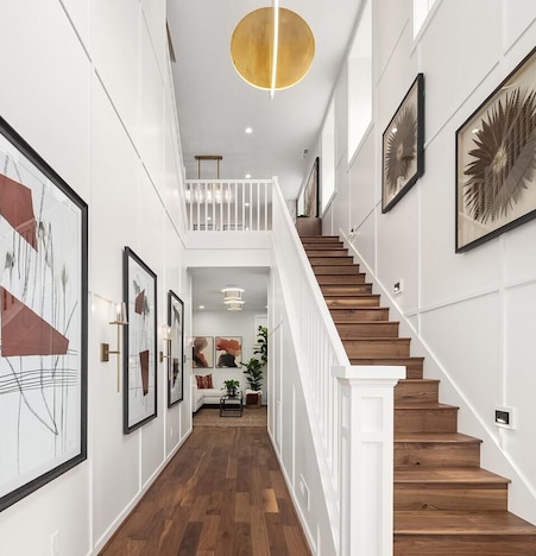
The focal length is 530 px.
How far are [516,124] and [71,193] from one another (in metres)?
2.42

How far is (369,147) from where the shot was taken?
641 cm

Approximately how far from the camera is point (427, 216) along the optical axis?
4411 millimetres

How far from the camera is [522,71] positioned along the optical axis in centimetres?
297

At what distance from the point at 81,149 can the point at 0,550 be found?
1924 mm

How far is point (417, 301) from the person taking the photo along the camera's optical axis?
4.54 meters

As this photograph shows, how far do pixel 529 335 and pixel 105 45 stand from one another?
3.00 m

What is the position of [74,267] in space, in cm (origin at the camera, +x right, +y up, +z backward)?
(-97, 5, -259)

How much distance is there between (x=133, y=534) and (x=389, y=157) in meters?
4.08

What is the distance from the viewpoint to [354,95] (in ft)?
25.3

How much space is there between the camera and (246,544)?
336cm

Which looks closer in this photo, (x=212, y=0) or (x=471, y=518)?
(x=471, y=518)

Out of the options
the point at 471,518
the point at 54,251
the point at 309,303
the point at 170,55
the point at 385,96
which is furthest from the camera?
the point at 170,55

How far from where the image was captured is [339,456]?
2570mm

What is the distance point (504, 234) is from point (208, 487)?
336cm

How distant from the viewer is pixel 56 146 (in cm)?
244

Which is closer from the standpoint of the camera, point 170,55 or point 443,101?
point 443,101

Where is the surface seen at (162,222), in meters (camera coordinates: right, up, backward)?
(-1.13, 0.59, -5.57)

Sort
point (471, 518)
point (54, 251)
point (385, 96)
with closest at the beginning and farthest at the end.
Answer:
point (54, 251), point (471, 518), point (385, 96)

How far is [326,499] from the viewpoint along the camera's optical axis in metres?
2.72

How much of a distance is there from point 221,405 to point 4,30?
10.1 metres

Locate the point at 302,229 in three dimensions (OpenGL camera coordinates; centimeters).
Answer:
(63, 90, -1004)

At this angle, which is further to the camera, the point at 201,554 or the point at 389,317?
the point at 389,317
